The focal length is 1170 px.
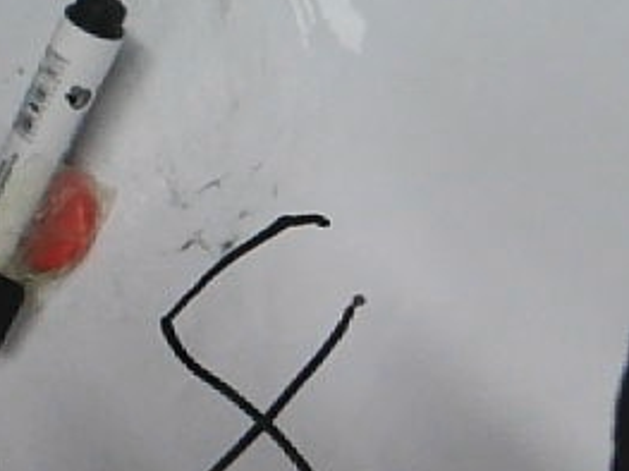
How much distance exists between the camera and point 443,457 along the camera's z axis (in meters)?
0.266

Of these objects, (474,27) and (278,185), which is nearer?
(474,27)

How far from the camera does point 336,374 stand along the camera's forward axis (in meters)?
0.279

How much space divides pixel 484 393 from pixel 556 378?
0.053ft

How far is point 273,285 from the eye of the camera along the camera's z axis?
288 mm

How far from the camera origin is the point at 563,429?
0.253 metres

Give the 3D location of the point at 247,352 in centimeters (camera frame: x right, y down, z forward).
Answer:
(-1.7, 2.8, 29.1)

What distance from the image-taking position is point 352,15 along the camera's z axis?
280 mm

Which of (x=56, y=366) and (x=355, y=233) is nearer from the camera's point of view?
(x=355, y=233)

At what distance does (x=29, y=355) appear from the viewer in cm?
32.4

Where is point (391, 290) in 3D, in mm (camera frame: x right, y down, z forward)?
(17, 12, 273)

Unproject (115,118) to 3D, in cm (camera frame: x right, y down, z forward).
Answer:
(-5.4, -3.2, 31.3)

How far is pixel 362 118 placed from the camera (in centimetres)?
27.8

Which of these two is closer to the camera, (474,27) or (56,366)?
(474,27)

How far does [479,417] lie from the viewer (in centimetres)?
26.2

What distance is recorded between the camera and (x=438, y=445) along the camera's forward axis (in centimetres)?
26.6

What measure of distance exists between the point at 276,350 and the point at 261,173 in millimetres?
43

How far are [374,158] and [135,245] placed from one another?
7.3 cm

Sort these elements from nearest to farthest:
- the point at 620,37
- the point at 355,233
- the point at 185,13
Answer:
the point at 620,37 → the point at 355,233 → the point at 185,13

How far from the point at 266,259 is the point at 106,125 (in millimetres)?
63

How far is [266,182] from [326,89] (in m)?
0.028

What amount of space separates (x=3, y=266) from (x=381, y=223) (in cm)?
10.5

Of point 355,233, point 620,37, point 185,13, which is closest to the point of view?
point 620,37
